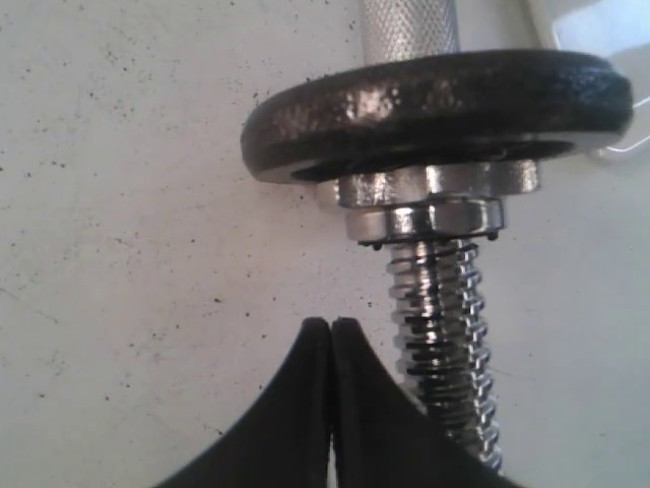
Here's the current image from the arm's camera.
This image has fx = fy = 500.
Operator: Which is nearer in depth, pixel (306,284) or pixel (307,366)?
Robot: pixel (307,366)
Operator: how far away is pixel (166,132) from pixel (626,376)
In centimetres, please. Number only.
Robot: 22.0
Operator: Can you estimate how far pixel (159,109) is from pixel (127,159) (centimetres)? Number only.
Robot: 1.7
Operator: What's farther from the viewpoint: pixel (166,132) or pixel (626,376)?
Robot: pixel (626,376)
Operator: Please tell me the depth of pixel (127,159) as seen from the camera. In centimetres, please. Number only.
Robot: 13.4
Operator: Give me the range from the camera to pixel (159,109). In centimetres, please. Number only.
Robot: 14.0
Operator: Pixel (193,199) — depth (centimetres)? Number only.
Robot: 14.1
